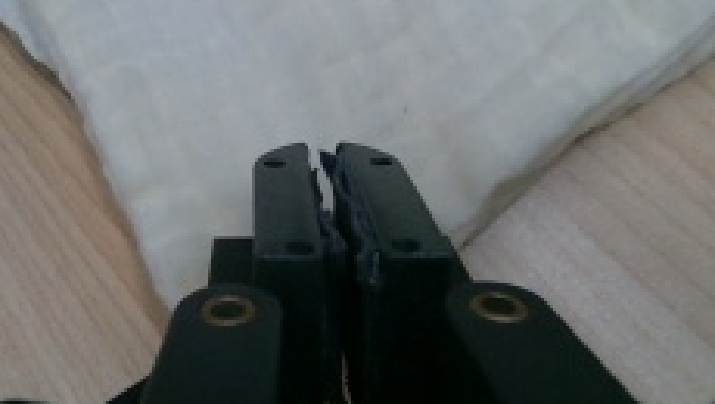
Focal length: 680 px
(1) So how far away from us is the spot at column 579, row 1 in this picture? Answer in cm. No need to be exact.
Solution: 14 centimetres.
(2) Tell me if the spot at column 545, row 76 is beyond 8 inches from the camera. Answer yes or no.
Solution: No.
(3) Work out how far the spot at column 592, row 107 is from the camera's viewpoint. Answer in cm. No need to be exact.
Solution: 13 centimetres.
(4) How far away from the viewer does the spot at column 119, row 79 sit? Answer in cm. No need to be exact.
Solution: 13 centimetres.
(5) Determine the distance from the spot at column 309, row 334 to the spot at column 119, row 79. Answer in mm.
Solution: 76 millimetres.
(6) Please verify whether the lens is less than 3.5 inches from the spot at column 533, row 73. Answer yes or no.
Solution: No.
